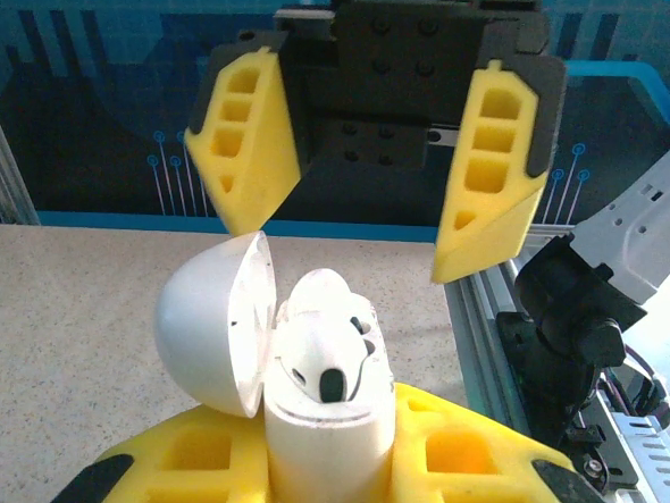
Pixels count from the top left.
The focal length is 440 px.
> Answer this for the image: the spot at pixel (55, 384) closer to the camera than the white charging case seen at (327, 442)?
No
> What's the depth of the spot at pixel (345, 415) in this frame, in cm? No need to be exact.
~6 cm
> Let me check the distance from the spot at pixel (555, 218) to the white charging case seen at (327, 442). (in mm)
~712 mm
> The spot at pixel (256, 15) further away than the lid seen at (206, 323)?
Yes
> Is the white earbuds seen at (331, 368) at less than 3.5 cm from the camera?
No
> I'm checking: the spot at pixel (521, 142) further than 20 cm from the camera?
No
